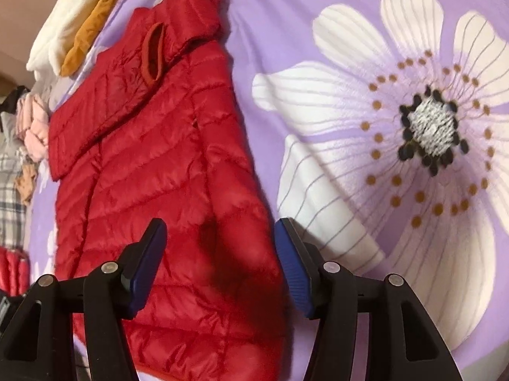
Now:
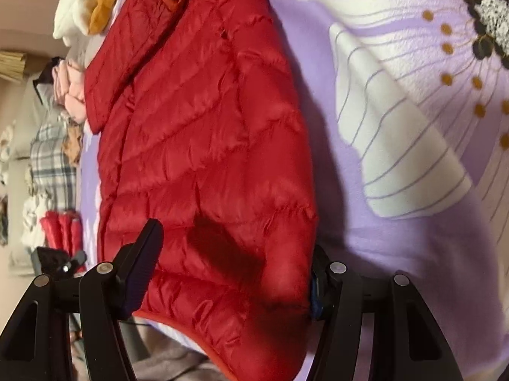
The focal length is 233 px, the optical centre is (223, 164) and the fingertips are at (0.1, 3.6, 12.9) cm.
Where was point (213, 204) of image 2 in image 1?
[182, 268]
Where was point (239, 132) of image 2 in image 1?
[207, 213]
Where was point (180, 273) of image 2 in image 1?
[148, 324]
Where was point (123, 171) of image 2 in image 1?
[89, 228]
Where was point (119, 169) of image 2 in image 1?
[85, 226]
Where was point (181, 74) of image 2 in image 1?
[151, 150]
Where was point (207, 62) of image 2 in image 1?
[177, 144]
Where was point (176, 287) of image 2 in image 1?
[146, 336]
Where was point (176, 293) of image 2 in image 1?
[146, 340]
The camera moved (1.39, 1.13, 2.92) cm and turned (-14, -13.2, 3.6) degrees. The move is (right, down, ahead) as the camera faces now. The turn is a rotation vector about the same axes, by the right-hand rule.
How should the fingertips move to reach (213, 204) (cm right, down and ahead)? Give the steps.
Same point in image 1: (182, 268)
Lens distortion: too large to triangulate
Depth ≈ 12.4 cm
Right of the camera = (x − centre x) × depth / focal length = (213 − 223) × 12.4 / 233 = -0.5 cm
Down from the camera = (y − centre y) × depth / focal length = (204 − 164) × 12.4 / 233 = 2.1 cm
Offset = (right, down, depth) − fingertips = (-0.5, 2.1, 12.4) − (0.1, 3.6, 12.9) = (-0.6, -1.5, -0.5) cm
Between the fingers? maybe
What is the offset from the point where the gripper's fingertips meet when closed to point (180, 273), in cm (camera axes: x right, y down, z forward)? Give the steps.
Same point in image 1: (148, 324)
Lens distortion: too large to triangulate
Depth ≈ 13.1 cm
Right of the camera ≈ -2.7 cm
Down from the camera ≈ 6.7 cm
Offset = (right, down, depth) − fingertips = (-2.7, 6.7, 13.1) − (0.1, 3.6, 12.9) = (-2.8, 3.1, 0.2) cm
Between the fingers? no
